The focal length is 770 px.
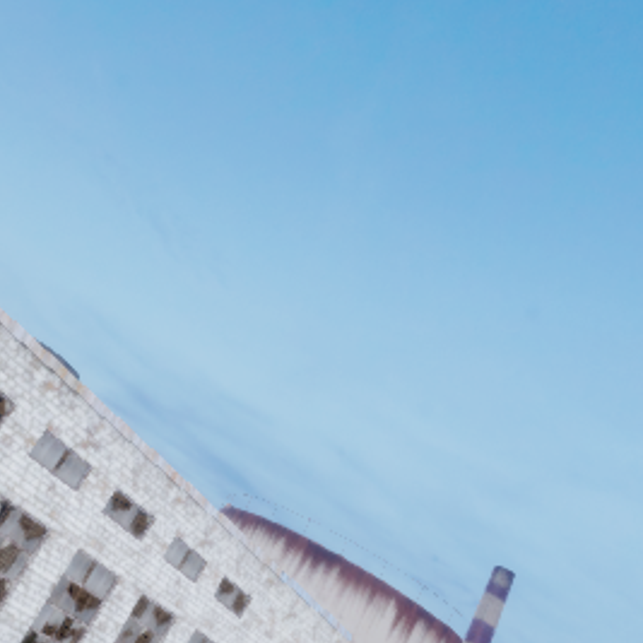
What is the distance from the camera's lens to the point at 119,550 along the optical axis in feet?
96.3

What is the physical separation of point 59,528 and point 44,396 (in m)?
5.07

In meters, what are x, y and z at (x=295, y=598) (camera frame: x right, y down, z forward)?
(-1.81, 13.91, 40.65)

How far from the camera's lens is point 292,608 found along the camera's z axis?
40.6 metres

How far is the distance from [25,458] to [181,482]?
791 cm

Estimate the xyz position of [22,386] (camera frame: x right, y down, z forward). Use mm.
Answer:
(-9887, 2127, 24087)

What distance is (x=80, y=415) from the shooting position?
86.6ft

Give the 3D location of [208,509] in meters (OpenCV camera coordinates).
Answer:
(-5.09, 7.88, 32.96)

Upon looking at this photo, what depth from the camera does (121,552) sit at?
96.7 feet

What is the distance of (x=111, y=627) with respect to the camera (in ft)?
97.9

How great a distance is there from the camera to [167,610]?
107 ft

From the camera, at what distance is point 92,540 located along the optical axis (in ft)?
92.1

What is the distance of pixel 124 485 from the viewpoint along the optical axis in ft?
94.8

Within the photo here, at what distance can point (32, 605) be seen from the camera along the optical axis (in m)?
26.3
